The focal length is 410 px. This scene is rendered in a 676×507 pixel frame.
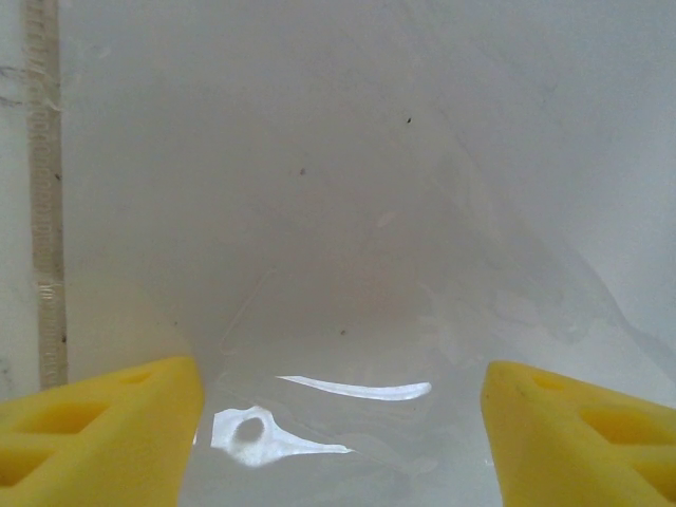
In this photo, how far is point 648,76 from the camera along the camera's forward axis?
0.112 metres

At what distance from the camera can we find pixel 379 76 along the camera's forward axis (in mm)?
89

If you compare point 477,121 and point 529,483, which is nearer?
point 529,483

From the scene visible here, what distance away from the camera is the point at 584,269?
0.121m

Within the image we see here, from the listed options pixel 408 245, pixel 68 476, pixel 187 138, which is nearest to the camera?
pixel 68 476

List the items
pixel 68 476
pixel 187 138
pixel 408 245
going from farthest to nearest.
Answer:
pixel 408 245, pixel 187 138, pixel 68 476

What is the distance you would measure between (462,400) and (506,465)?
0.115ft

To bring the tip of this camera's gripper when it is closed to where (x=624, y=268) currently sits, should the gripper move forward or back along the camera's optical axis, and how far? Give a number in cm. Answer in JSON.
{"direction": "forward", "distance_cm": 3.1}

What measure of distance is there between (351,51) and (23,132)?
63 millimetres

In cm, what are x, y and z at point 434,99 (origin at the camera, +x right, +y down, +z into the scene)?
(2.2, -3.5, 9.4)

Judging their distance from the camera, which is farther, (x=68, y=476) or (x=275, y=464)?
(x=275, y=464)

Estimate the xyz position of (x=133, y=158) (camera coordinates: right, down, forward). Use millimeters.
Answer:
(-38, -18, 78)

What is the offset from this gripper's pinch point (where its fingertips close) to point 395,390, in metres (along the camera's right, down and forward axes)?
(0.015, 0.007, 0.014)

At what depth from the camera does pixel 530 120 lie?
10.3cm

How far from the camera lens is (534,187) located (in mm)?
108

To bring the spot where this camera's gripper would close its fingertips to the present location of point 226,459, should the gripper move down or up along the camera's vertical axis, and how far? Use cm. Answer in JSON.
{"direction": "down", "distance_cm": 2.0}

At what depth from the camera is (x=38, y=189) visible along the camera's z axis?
7.4 centimetres

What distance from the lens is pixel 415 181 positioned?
97 mm

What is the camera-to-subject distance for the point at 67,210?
3.00 inches

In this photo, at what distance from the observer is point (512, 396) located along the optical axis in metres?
0.079

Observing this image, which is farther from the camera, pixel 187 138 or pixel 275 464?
pixel 275 464

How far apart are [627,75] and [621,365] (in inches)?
3.58

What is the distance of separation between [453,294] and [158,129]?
0.079 metres

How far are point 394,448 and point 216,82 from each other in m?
0.101

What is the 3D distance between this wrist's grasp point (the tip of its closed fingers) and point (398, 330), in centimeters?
2.0

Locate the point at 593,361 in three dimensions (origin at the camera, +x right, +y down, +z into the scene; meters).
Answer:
(0.082, 0.035, 0.131)

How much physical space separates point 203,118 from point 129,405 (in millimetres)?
54
